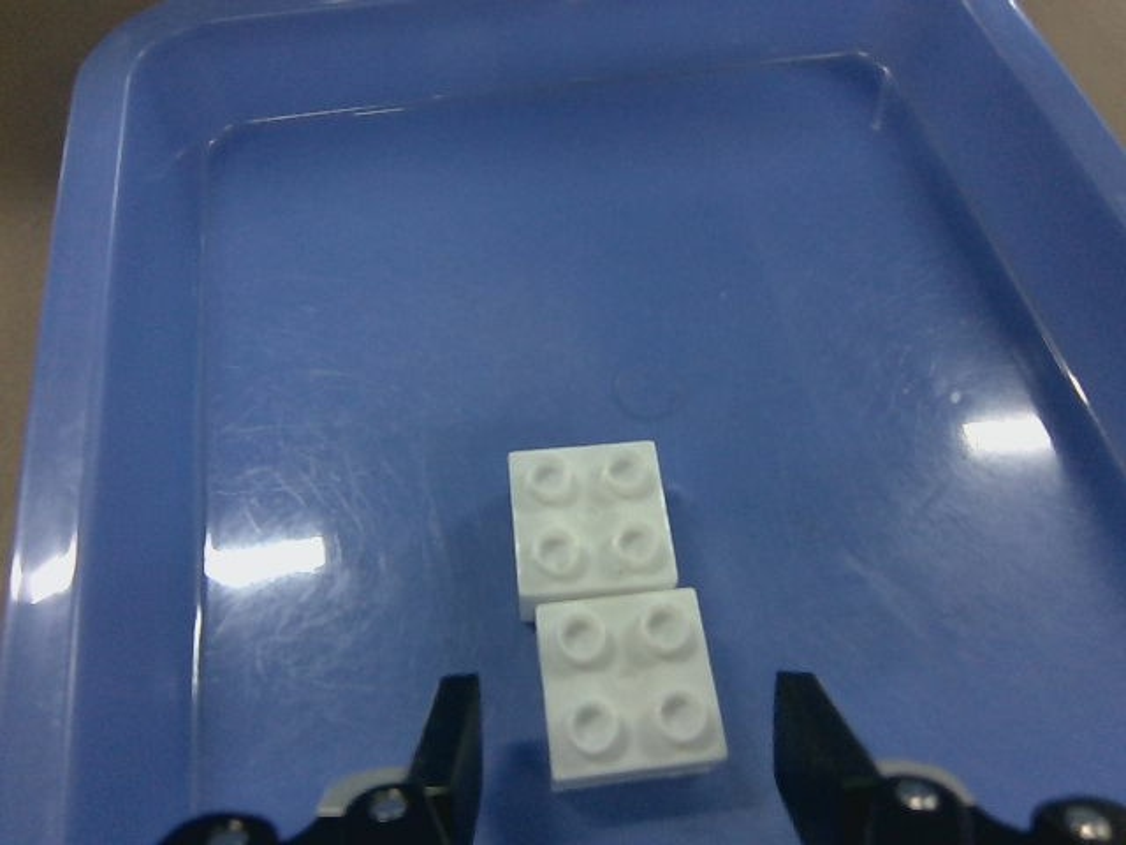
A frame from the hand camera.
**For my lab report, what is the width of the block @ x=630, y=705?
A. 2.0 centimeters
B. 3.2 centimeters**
B. 3.2 centimeters

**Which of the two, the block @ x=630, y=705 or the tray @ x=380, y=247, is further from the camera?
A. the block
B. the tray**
B. the tray

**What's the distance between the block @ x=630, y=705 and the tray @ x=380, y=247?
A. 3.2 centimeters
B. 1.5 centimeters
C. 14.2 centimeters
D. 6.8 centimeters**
C. 14.2 centimeters

